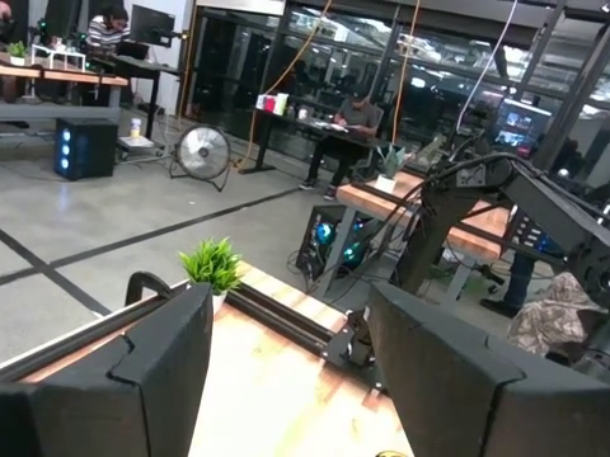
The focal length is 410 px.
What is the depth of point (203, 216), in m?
4.004
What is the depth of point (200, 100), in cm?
585.5
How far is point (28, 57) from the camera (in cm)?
337.9
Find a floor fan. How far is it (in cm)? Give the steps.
Pixel: (203, 146)
Edge pixels: (174, 148), (229, 162)
Apparent span = √((229 - 174)² + (162 - 148)²) = 57 px
Physical span ≈ 66.1 cm
Depth = focal length × physical span / apparent span = 410 × 66.1 / 57 = 475.5 cm
